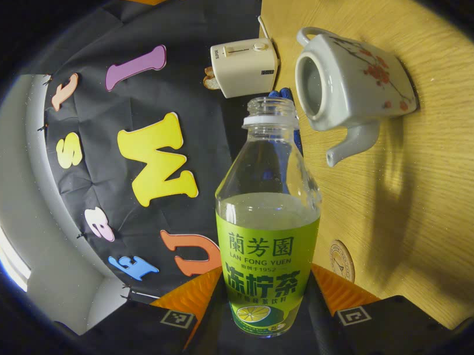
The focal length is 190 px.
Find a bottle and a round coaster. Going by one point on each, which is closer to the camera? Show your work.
Bottle: at (267, 195), depth ~ 8.8 cm
Round coaster: at (342, 256), depth ~ 26.9 cm
Depths: 8.8 < 26.9
Closer to the camera: bottle
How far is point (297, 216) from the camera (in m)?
0.088
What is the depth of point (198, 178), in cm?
60.3
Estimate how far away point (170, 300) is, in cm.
8.1
